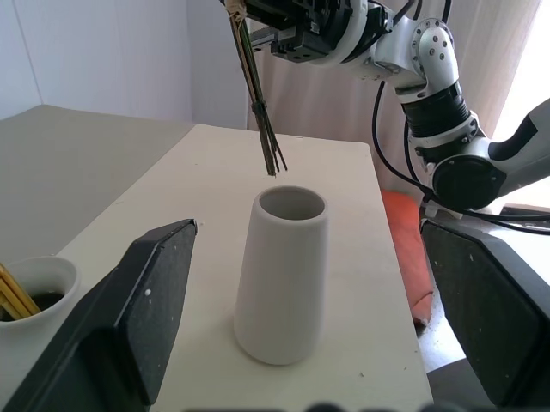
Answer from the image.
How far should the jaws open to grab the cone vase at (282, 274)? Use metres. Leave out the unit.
0.066
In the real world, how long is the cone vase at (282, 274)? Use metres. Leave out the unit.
0.151
